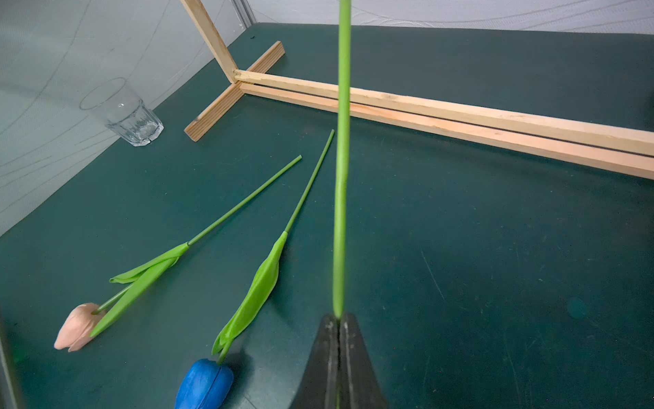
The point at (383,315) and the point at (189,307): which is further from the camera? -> The point at (189,307).
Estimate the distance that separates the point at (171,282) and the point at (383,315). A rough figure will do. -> 25 centimetres.
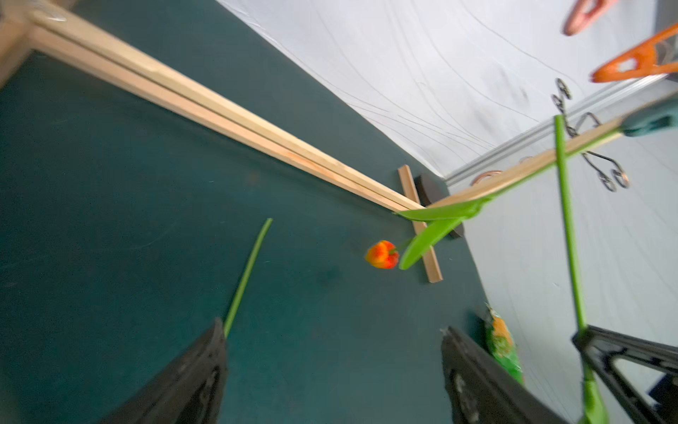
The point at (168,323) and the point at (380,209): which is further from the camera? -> The point at (380,209).
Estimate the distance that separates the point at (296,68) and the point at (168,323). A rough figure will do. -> 45 centimetres.
